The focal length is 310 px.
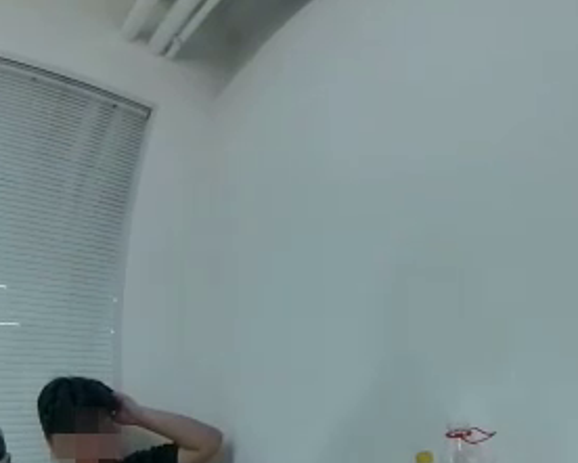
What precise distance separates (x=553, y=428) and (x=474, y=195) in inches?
15.46

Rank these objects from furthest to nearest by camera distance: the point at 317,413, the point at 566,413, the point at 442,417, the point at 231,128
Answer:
1. the point at 231,128
2. the point at 317,413
3. the point at 442,417
4. the point at 566,413

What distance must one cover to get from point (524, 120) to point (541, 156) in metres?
0.08

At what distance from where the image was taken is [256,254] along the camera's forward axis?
0.94 metres

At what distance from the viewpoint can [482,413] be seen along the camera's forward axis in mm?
344

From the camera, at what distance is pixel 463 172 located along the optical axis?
0.52 meters

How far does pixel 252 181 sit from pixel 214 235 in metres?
0.25

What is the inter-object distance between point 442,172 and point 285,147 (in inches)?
21.71

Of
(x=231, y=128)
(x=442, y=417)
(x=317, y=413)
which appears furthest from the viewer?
(x=231, y=128)

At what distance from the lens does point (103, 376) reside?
3.336 ft

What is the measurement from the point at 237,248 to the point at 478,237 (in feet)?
2.44

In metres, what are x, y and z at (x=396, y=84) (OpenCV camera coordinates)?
(0.228, -0.355, 0.734)

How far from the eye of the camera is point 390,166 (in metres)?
0.66

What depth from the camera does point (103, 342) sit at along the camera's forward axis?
3.517ft

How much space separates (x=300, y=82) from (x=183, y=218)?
718 millimetres

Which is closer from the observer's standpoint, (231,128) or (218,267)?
(218,267)

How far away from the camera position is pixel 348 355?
0.58 m

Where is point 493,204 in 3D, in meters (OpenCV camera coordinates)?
(0.317, -0.063, 0.454)

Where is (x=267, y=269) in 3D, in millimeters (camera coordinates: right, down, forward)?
(-61, 99, 882)

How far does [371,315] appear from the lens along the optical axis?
56.7 cm

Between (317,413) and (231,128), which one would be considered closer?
(317,413)

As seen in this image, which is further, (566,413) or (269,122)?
(269,122)

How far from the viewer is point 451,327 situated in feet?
1.43
